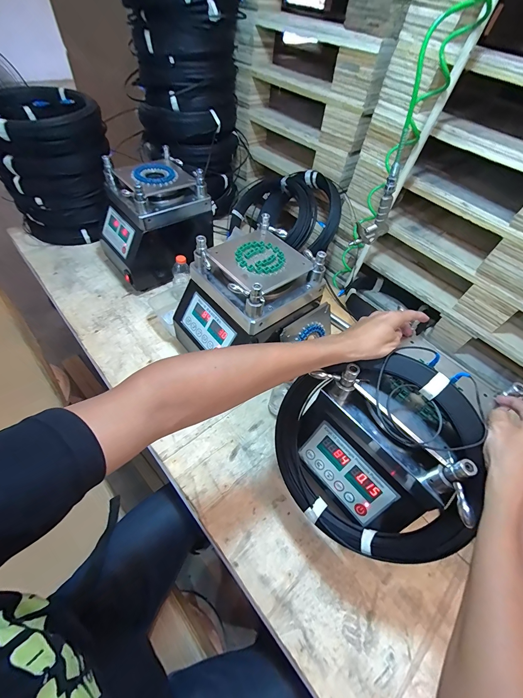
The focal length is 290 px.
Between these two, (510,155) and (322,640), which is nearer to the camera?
(322,640)

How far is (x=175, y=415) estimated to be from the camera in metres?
0.286

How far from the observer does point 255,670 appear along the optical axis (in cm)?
49.5

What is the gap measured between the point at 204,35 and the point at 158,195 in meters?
0.486

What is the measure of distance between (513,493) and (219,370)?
1.091ft

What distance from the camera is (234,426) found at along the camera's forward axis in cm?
66.0

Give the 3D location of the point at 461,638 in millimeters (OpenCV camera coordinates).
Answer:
(170, 247, 246)

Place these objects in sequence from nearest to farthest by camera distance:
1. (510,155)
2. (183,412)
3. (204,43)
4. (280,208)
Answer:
(183,412) < (510,155) < (204,43) < (280,208)

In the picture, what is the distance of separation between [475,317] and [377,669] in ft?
2.644

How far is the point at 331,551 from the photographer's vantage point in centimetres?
52.9

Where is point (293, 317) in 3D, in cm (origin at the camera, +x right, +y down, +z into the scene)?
(7.2, -7.2, 65.1)

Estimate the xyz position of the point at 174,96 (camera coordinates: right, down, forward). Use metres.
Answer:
(-0.265, -0.765, 0.877)

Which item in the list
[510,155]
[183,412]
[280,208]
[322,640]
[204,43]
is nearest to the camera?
[183,412]

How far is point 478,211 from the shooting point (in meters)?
0.679

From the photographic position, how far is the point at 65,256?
934 mm

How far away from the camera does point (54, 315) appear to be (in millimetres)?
1587

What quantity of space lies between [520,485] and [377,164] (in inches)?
33.19

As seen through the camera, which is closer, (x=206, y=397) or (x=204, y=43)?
(x=206, y=397)

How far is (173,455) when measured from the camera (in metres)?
0.607

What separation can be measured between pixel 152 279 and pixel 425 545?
3.023 feet

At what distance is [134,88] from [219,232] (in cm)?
52.0

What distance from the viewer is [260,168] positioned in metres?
1.232

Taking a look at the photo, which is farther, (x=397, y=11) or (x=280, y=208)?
(x=280, y=208)
